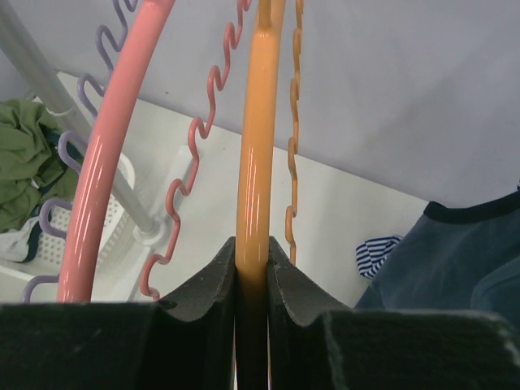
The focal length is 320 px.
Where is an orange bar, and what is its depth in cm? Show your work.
Location: (252, 255)
Endpoints: (238, 193), (269, 195)
Size in pixels = sqrt((269 - 238)^2 + (195 - 193)^2) = 31 px
True size: about 1.1 cm
Distance from the camera = focal length * true size / size in pixels = 320 * 1.1 / 31 = 11.4 cm
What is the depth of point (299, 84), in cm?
51.8
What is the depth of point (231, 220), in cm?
59.7
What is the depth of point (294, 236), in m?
0.590
